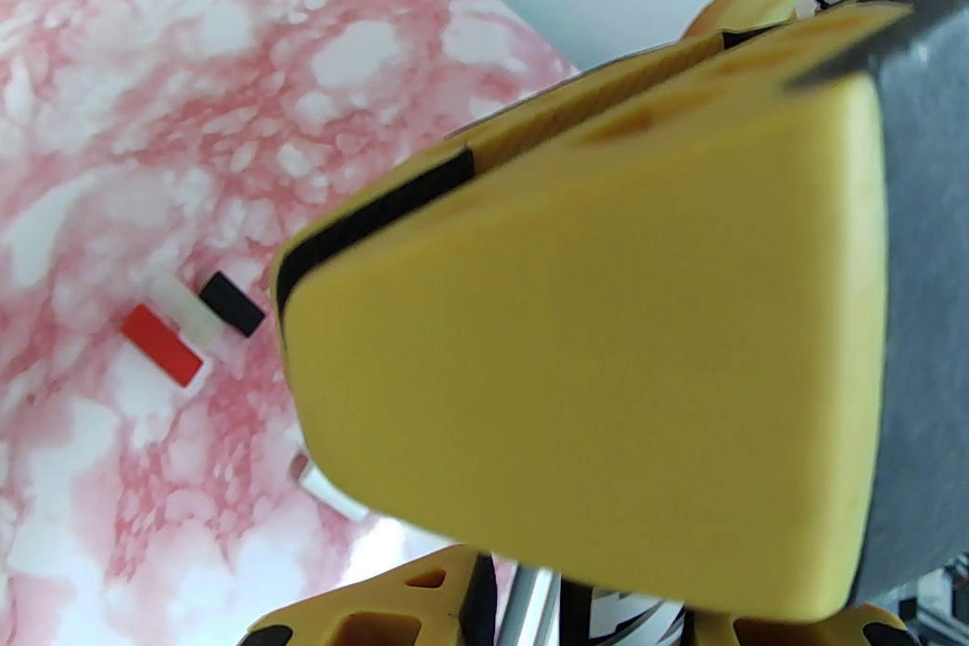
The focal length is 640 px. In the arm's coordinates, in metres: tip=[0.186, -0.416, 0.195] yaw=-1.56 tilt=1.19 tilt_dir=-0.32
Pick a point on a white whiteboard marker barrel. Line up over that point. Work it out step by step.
White whiteboard marker barrel: pixel (621, 642)
Where the gripper would land: (538, 549)
Error right in the image ≈ -0.006 m (as if seen from straight overhead; perspective puts the point's pixel right of the landing spot)
Error up in the image ≈ -0.016 m
Image right, in the arm's axes = (cos(yaw), sin(yaw)) = (cos(-1.56), sin(-1.56)) = (0.011, -1.000)
Image up, in the arm's axes = (-sin(yaw), cos(yaw)) = (1.000, 0.011)
Move = error right × image right + error up × image up = -0.006 × (0.011, -1.000) + (-0.016) × (1.000, 0.011) = (-0.016, 0.006) m
New position = tip + move = (0.186, -0.416) + (-0.016, 0.006) = (0.170, -0.410) m
Distance to move = √((-0.016)² + 0.006²) = 0.017 m
Already lined up (within 0.02 m)? 0.017 < 0.02, so yes
